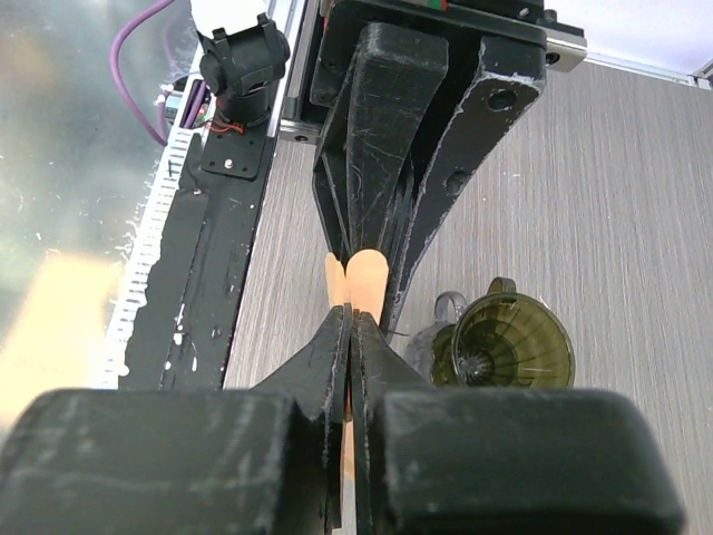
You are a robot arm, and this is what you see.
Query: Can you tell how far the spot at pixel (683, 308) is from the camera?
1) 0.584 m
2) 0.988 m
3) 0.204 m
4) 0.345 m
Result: 1
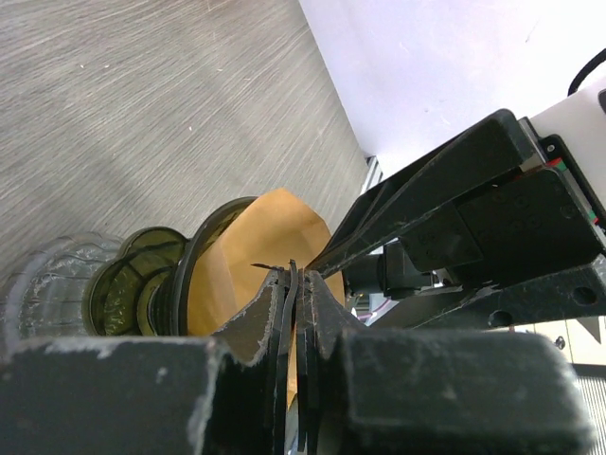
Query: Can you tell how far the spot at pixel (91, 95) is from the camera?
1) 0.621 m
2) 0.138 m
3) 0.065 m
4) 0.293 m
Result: 4
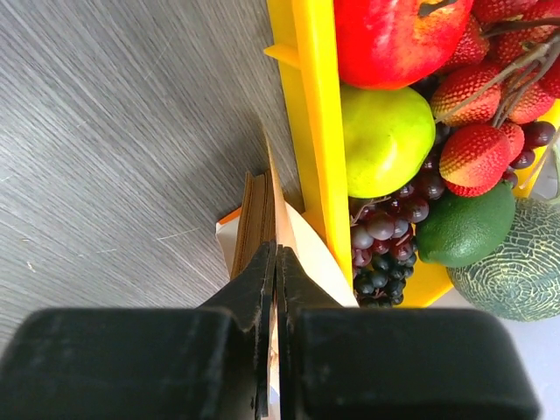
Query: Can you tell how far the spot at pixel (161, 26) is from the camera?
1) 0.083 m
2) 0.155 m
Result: 2
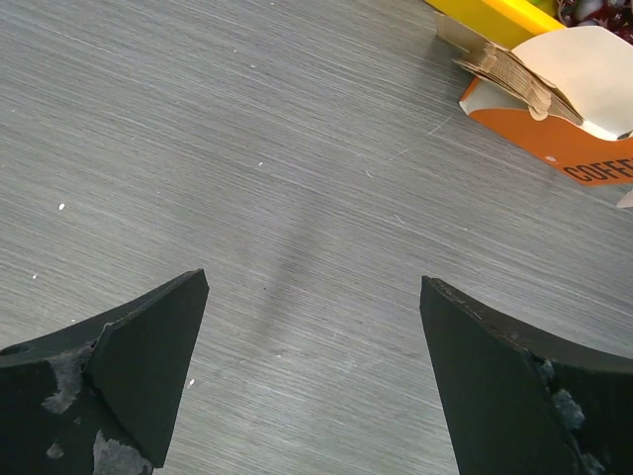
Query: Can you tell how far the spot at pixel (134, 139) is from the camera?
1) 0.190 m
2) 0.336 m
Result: 2
